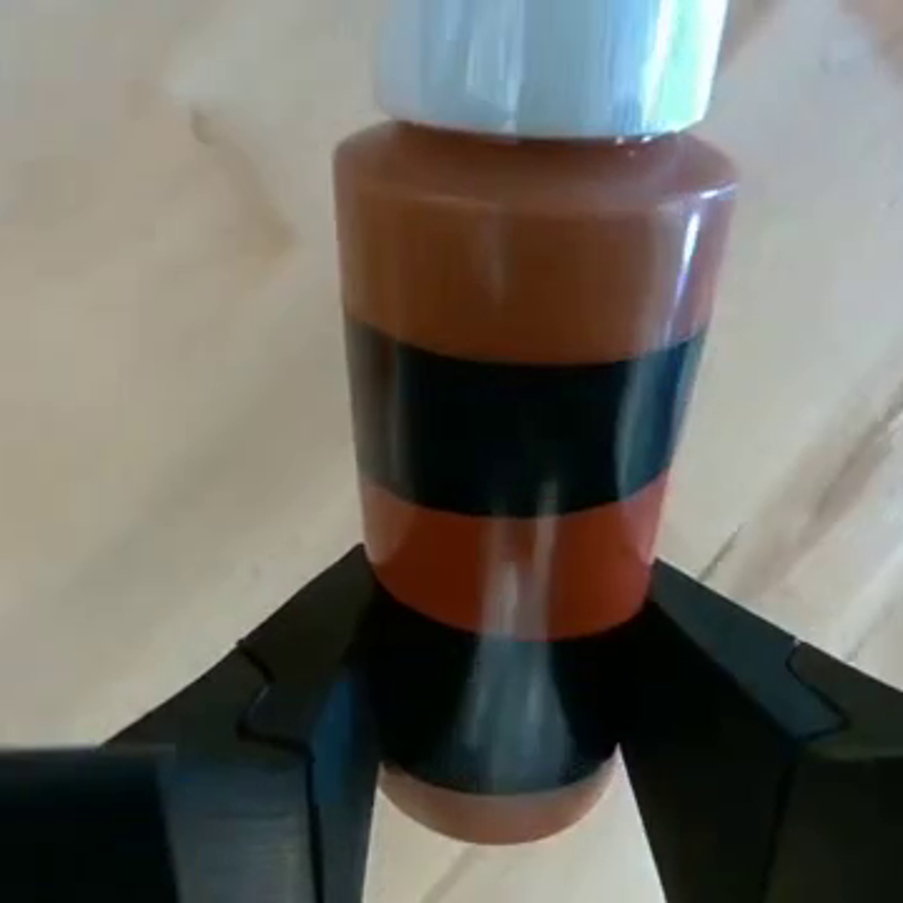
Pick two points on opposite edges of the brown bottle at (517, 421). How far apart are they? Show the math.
Actual size ≈ 3.0 cm
Edge pixels: (354, 421), (681, 421)
Size in the image = 681 - 354 = 327 px
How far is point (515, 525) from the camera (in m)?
0.074
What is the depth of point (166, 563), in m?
0.175
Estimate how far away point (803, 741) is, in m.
0.058
